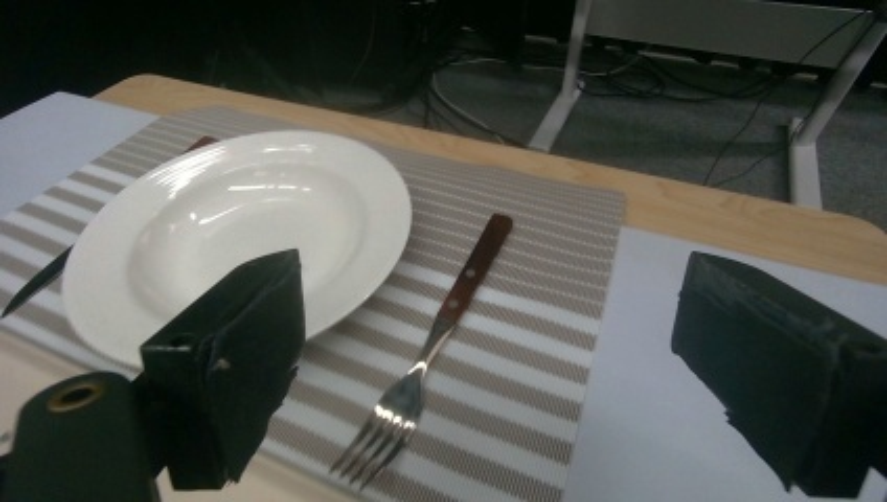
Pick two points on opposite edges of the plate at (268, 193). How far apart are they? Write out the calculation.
Real span ≈ 21.0 cm
Edge pixels: (65, 274), (411, 212)
Apparent span = √((411 − 65)² + (274 − 212)²) = 352 px
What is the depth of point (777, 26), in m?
1.259
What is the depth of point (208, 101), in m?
0.512
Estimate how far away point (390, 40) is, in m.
1.489
